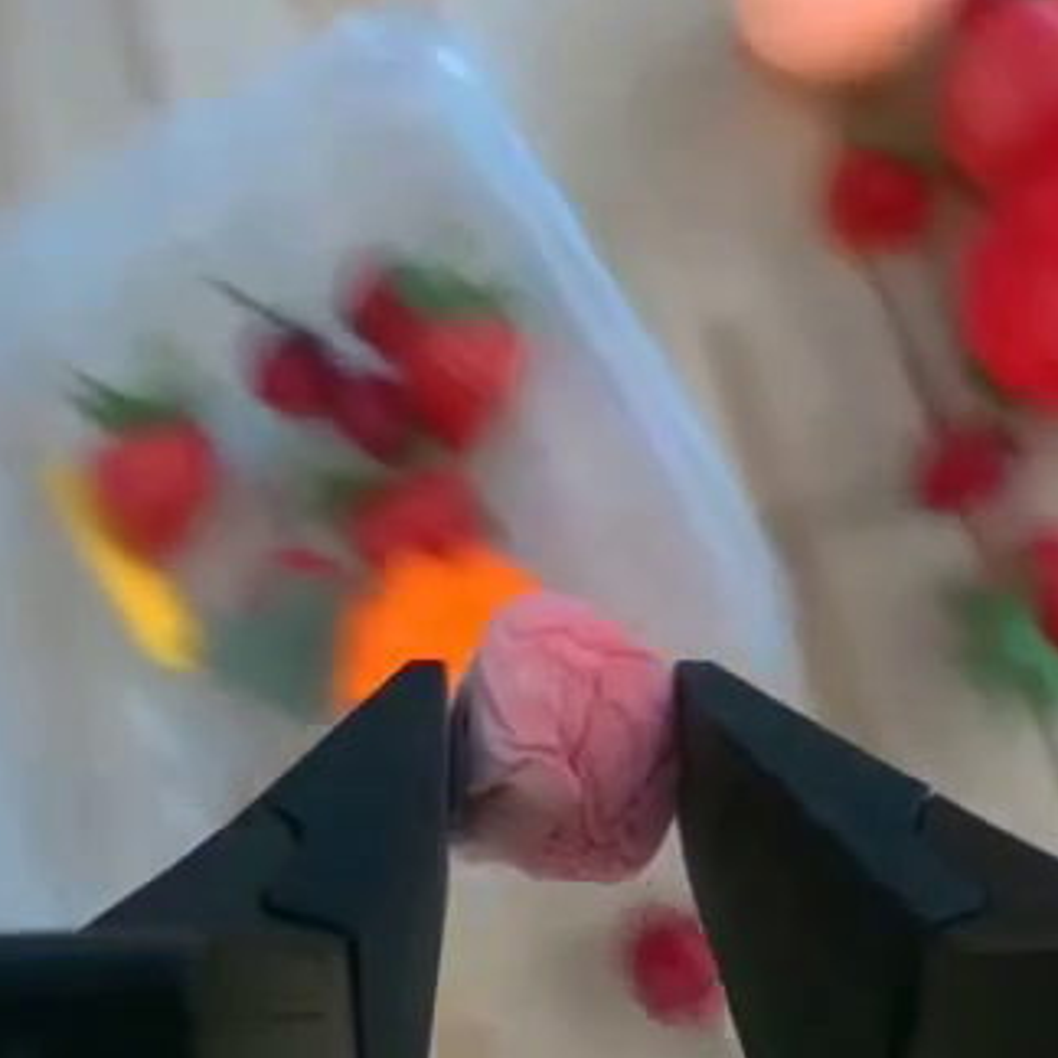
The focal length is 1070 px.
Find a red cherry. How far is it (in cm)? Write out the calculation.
Location: (876, 200)
Endpoints: (827, 199), (929, 199)
Size in pixels = 929 - 827 = 102 px
True size ≈ 2.3 cm
Distance = focal length * true size / size in pixels = 1070 * 2.3 / 102 = 24.1 cm
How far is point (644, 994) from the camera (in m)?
0.216
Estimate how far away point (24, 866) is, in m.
0.270
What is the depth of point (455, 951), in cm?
24.3
